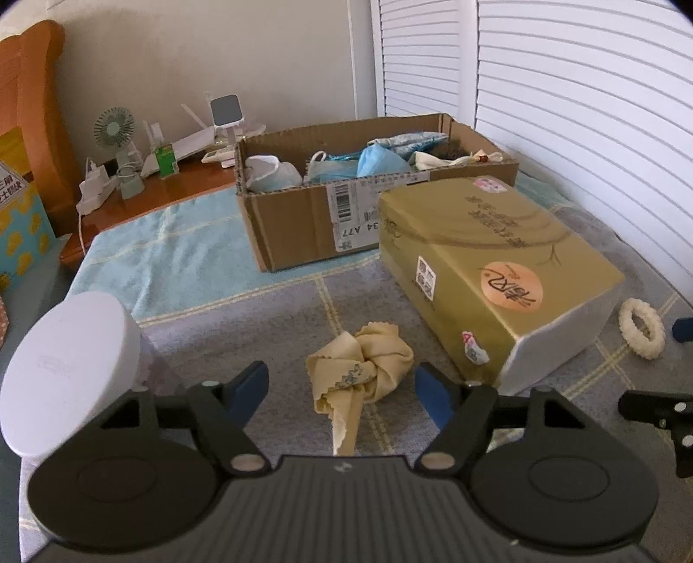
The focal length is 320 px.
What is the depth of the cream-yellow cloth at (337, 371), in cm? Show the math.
Real size ≈ 4.0 cm
Endpoints: (312, 354), (379, 399)
Size in the image = √((379 − 312)² + (399 − 354)²) = 81 px
Distance from the camera = focal length × real size ÷ size in the image = 320 × 4.0 ÷ 81 = 15.8 cm
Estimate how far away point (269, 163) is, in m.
0.239
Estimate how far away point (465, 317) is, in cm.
14.0
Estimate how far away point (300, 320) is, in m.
0.204
